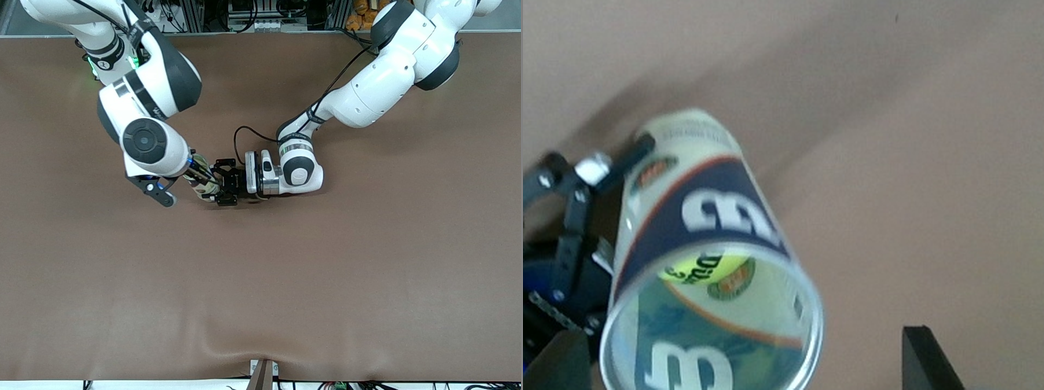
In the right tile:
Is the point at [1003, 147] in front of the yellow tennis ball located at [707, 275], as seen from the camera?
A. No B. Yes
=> A
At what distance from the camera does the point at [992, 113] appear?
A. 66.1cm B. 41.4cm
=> B
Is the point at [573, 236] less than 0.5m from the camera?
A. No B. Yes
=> B
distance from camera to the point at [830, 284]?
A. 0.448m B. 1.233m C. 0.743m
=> A
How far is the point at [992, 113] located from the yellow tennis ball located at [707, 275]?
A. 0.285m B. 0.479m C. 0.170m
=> A
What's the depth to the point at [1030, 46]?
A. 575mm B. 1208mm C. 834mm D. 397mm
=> D
